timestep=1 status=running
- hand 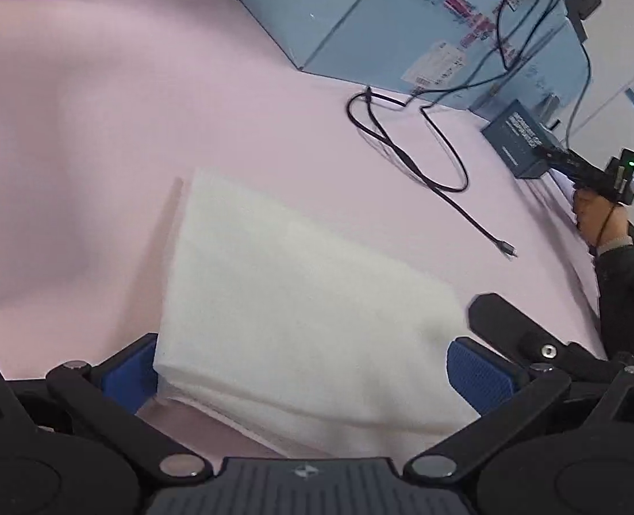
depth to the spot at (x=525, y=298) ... 406 mm
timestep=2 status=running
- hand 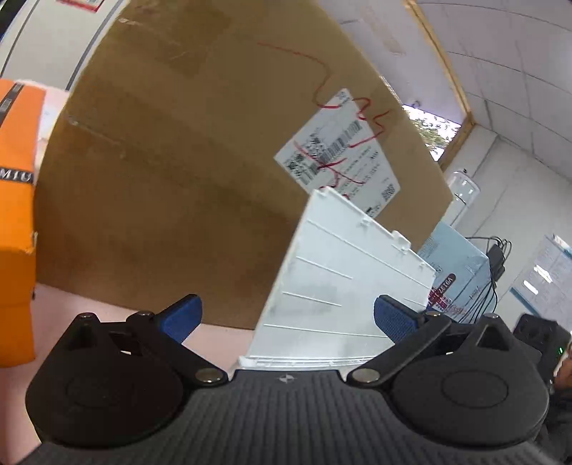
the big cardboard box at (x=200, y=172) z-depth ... 160 mm
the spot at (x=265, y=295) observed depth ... 259 mm
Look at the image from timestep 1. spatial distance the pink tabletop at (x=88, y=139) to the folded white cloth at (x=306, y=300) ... 130 mm
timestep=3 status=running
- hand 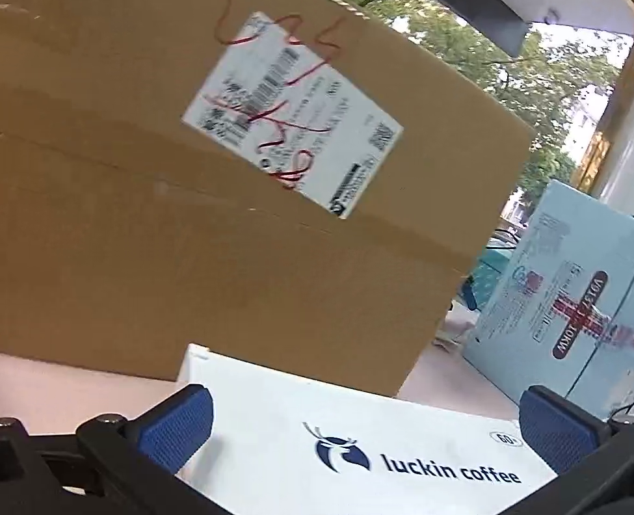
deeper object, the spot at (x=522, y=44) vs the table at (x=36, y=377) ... the spot at (x=522, y=44)
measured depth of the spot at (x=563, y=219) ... 558 mm
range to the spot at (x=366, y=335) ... 385 mm
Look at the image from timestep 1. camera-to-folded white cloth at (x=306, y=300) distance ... 197 mm
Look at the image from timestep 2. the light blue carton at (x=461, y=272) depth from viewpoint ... 463 mm
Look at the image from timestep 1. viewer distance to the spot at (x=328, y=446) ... 157 mm
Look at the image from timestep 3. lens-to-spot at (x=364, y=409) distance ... 208 mm
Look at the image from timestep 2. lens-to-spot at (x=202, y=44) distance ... 115 mm
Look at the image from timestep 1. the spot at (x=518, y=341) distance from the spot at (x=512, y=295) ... 255 mm
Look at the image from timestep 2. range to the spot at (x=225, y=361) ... 235 mm
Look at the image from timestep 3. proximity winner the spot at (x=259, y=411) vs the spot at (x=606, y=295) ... the spot at (x=259, y=411)
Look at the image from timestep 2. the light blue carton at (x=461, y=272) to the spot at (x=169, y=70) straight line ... 573 mm
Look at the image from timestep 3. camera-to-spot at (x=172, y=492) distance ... 71 mm
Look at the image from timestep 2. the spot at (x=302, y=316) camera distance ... 143 mm
